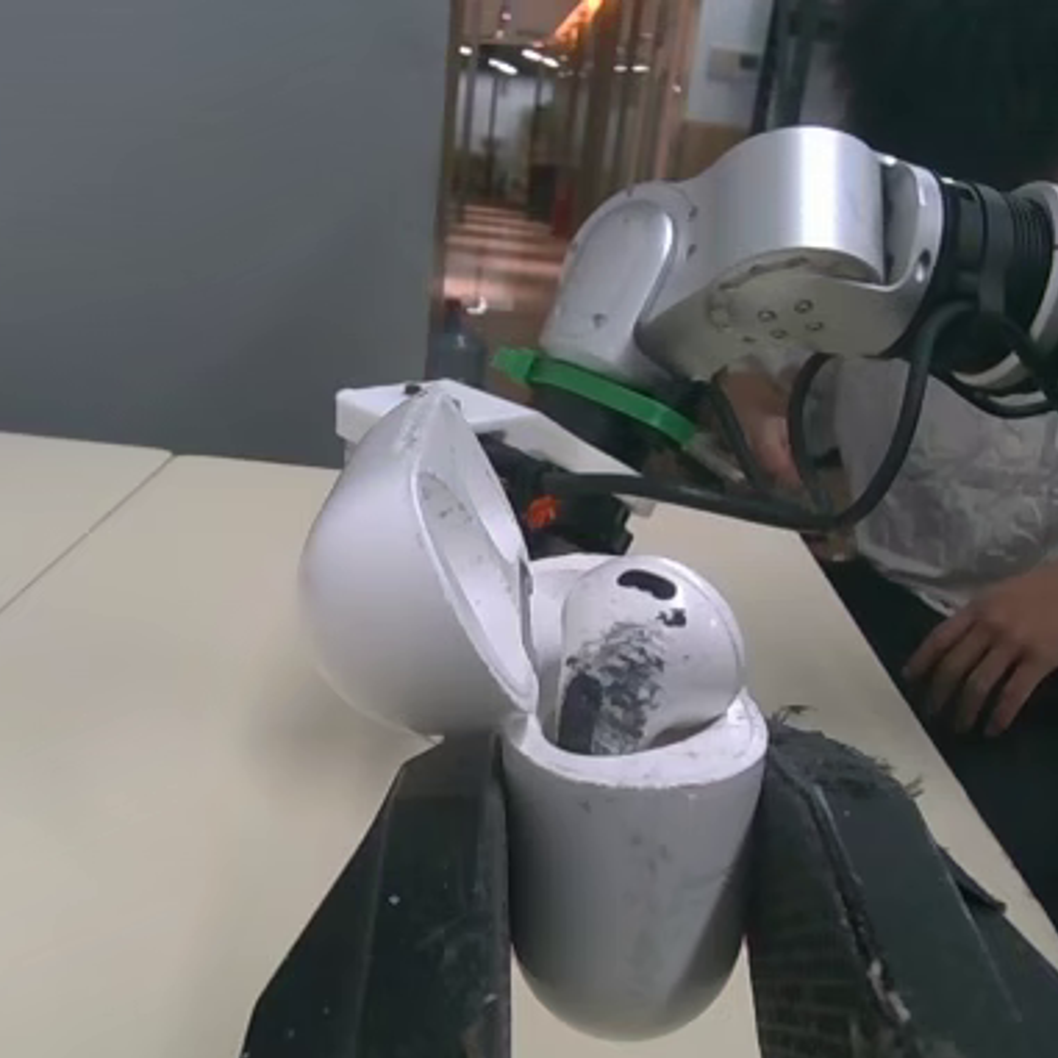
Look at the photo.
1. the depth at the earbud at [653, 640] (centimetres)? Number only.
8
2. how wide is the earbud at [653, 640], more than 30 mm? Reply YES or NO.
NO
